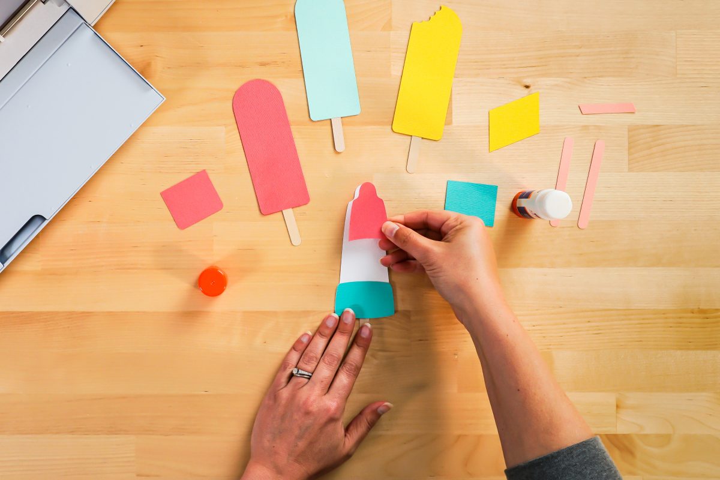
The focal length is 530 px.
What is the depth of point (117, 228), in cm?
52.2
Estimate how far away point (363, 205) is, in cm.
51.6
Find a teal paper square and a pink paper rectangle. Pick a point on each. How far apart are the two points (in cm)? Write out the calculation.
Teal paper square: pixel (472, 200), depth ≈ 52.7 cm
Pink paper rectangle: pixel (192, 200), depth ≈ 51.9 cm
Gap across the image ≈ 27.9 cm
Depth gap = 52.7 - 51.9 = 0.8 cm
Distance = √(gap across the image² + depth gap²) = √(27.9² + 0.8²) = 27.9 cm
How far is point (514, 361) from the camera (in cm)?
45.7
